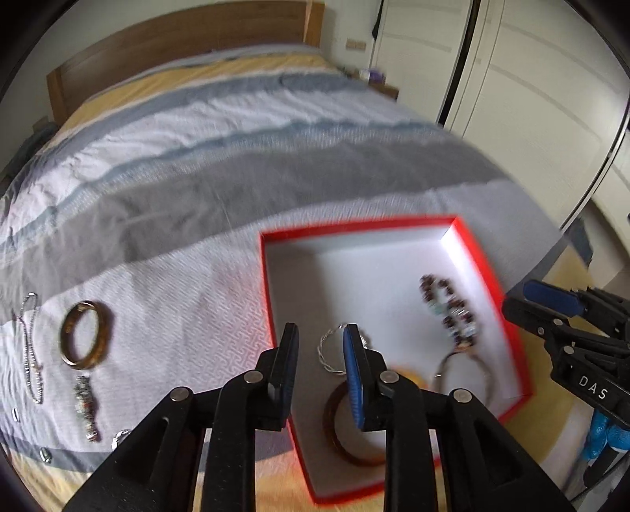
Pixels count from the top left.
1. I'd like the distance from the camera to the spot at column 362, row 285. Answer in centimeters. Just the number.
21.6
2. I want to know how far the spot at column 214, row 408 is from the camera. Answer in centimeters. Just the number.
6.1
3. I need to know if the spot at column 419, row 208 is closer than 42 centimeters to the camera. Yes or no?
Yes.
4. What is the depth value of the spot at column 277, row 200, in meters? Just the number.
0.268
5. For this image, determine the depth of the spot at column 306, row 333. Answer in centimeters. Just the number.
18.6
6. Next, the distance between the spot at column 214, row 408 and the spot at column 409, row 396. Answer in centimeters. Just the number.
6.1
